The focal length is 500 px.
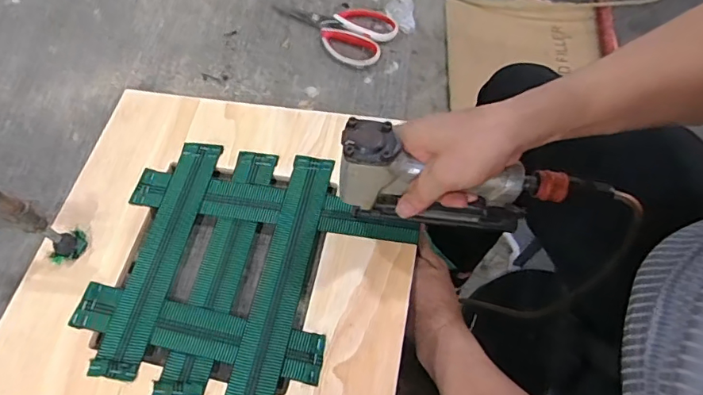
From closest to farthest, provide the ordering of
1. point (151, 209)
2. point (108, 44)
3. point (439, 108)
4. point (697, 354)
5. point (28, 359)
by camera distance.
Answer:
point (697, 354), point (28, 359), point (151, 209), point (108, 44), point (439, 108)

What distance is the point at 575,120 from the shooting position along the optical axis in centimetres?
40.5

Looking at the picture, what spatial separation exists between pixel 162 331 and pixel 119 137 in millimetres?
258

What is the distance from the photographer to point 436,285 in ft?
1.825

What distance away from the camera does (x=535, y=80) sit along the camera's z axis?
0.697m

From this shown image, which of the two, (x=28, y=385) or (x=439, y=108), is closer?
(x=28, y=385)

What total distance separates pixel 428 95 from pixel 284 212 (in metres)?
0.831

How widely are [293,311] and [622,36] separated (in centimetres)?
131.3

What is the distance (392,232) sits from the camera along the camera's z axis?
0.546m

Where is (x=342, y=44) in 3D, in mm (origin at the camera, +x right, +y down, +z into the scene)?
(-13, -212, 696)

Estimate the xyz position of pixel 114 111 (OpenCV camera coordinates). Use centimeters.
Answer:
(-29.9, -10.9, 63.6)

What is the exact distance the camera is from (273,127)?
62.1 centimetres

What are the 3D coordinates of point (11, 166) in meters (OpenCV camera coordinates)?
(-0.416, -0.038, 0.617)

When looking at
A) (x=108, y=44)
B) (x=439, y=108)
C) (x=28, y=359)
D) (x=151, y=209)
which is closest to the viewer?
(x=28, y=359)

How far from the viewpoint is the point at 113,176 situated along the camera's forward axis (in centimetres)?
59.2

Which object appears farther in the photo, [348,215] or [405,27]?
[405,27]

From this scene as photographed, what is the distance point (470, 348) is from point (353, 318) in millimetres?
125

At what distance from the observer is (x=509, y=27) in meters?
1.412

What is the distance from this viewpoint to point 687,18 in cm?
38.3

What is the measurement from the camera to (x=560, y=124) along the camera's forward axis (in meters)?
0.408

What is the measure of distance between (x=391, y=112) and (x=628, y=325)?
359mm

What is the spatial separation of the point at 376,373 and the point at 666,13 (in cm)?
144.6

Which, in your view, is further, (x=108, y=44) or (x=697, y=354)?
(x=108, y=44)
